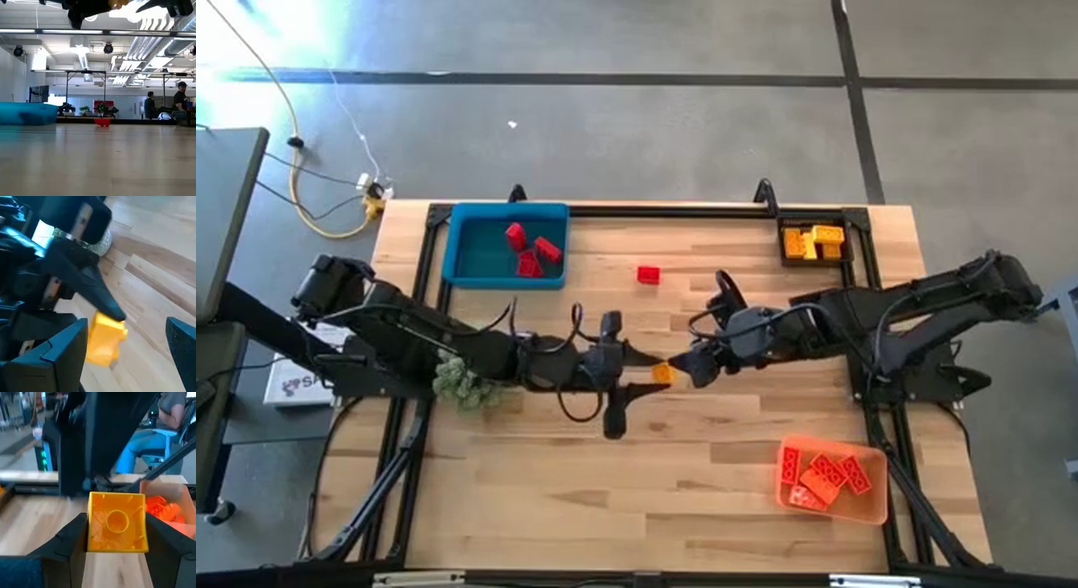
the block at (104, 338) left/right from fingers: left by 1.6 centimeters
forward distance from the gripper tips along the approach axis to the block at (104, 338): 1.4 centimeters
